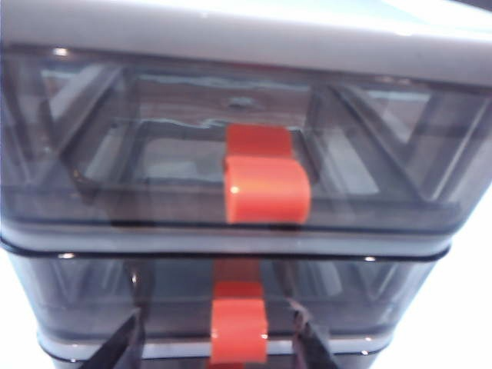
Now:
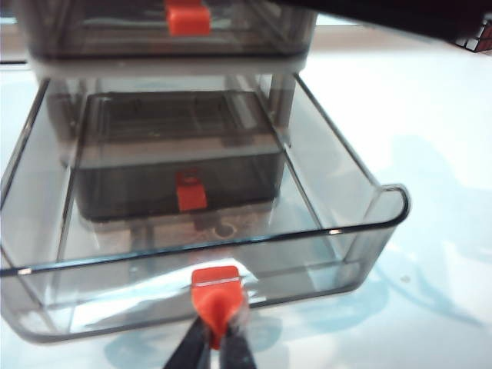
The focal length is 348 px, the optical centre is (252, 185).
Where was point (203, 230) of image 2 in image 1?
out of view
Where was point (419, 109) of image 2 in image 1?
out of view
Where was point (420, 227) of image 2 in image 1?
out of view
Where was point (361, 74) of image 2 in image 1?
hidden
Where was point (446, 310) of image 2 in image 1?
out of view
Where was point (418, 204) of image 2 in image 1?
out of view
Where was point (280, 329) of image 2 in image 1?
out of view
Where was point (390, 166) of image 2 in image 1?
out of view
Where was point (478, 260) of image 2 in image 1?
out of view
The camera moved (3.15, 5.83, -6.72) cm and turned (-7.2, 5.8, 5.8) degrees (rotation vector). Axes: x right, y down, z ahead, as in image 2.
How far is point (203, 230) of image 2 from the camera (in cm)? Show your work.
Same point in image 1: out of view, so can't triangulate
Depth ≈ 22.4 cm
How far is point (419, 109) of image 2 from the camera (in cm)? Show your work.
Same point in image 1: out of view, so can't triangulate
Depth ≈ 39.6 cm
